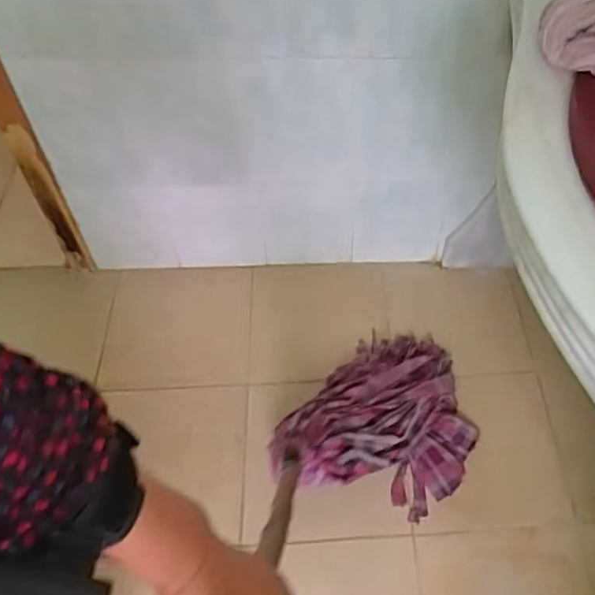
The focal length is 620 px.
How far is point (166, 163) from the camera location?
4.000ft

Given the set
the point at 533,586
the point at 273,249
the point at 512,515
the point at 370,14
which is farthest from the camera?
the point at 273,249

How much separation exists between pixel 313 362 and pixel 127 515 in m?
1.026

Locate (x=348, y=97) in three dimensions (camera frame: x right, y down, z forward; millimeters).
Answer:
(94, -361, 1084)

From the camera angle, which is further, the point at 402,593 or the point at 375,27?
the point at 402,593

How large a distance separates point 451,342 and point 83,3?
96.1cm

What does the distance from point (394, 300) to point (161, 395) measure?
0.544 meters

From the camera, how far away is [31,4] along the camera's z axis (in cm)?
90.3

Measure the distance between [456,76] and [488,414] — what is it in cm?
68.4

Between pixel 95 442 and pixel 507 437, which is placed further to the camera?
pixel 507 437

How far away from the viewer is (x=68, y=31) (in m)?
0.943

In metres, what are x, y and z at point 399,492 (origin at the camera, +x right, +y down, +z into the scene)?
(0.196, 0.358, 1.182)

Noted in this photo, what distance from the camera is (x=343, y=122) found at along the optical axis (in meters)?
1.134

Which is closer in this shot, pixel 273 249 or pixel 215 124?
pixel 215 124

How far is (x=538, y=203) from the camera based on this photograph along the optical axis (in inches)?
21.51

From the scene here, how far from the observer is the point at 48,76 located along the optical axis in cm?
101.5

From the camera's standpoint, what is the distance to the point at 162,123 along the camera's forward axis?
112.2cm

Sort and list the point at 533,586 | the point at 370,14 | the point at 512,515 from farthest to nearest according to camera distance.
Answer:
the point at 512,515
the point at 533,586
the point at 370,14

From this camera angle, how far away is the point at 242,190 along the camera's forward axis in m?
1.301

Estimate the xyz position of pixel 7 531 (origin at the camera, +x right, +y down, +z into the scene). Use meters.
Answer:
(-0.145, 0.117, 0.349)

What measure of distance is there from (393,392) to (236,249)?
0.500 meters

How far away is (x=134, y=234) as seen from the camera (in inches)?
55.37

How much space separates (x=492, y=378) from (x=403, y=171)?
49.0 cm
